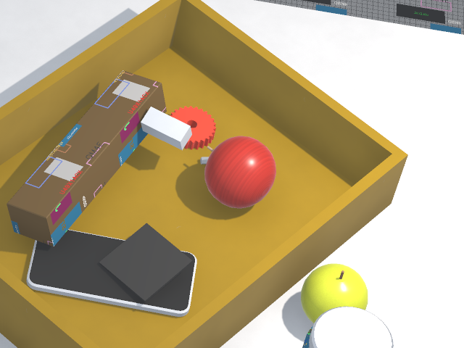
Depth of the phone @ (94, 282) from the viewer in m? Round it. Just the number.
1.9
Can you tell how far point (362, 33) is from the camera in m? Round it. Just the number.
2.2
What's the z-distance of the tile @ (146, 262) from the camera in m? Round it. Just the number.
1.9
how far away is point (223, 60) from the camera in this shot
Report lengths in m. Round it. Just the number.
2.1
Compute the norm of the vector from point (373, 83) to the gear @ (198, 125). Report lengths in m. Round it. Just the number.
0.2
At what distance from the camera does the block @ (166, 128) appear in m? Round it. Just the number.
1.9
